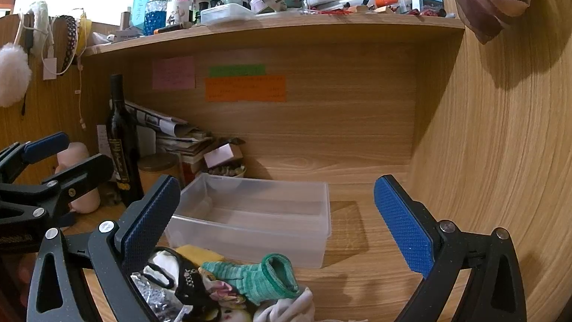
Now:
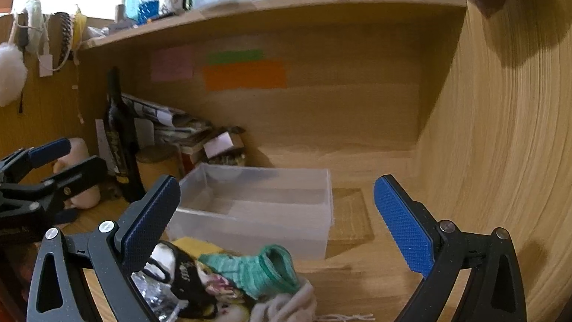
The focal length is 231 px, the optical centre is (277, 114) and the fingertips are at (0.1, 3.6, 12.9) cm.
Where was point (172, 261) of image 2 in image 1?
[176, 268]
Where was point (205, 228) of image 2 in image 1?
[205, 236]
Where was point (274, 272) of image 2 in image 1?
[276, 279]
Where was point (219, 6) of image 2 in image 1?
[226, 22]
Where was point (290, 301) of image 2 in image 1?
[291, 306]
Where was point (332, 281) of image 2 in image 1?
[328, 289]
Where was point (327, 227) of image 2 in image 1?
[324, 238]
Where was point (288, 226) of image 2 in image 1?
[287, 236]
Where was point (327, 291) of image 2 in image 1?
[324, 298]
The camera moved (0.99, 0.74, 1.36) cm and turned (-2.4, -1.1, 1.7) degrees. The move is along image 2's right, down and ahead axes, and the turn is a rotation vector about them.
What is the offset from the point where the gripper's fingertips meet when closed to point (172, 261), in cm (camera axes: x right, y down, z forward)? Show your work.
Match in image 1: (176, 268)
Lens distortion: too large to triangulate
Estimated depth ≈ 20.7 cm
Right of the camera ≈ -12.3 cm
Down from the camera ≈ 17.2 cm
From the fingertips = (right, down, depth) - fingertips = (-12.3, 17.2, 20.7) - (0.1, 3.6, 12.9) = (-12.4, 13.6, 7.8) cm
Would the fingertips close on that exact spot? no
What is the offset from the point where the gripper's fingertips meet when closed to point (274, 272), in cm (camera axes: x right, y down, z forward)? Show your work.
Match in image 1: (276, 279)
Lens distortion: too large to triangulate
Estimated depth ≈ 17.8 cm
Right of the camera ≈ -0.3 cm
Down from the camera ≈ 14.8 cm
From the fingertips = (right, down, depth) - fingertips = (-0.3, 14.8, 17.8) - (0.1, 3.6, 12.9) = (-0.4, 11.2, 4.9) cm
Would the fingertips close on that exact spot? no
